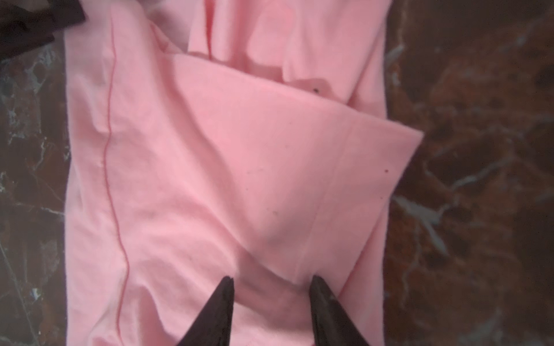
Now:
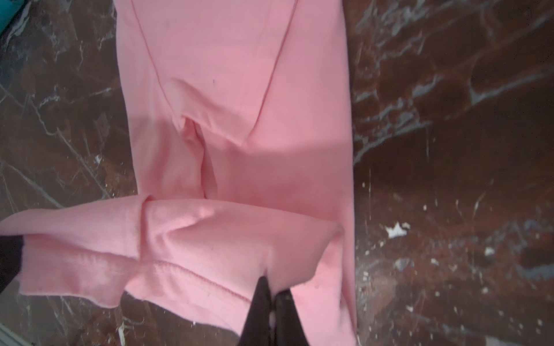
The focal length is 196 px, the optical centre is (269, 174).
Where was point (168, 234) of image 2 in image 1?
out of view
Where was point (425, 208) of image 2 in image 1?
out of view
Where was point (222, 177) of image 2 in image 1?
out of view
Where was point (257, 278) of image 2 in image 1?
moved
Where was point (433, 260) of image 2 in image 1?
out of view
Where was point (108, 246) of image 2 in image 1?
out of view
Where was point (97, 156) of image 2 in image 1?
[35, 290]
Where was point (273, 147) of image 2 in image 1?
out of view
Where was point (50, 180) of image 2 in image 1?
out of view
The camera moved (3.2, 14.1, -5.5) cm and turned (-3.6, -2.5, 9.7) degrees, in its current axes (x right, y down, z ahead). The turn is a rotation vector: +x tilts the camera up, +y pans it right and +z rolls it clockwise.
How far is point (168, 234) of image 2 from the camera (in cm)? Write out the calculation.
Match in image 1: out of view, so can't triangulate
Estimated depth ≈ 12.5 cm
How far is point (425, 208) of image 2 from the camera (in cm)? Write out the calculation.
Match in image 1: out of view, so can't triangulate
Estimated depth ≈ 13.3 cm
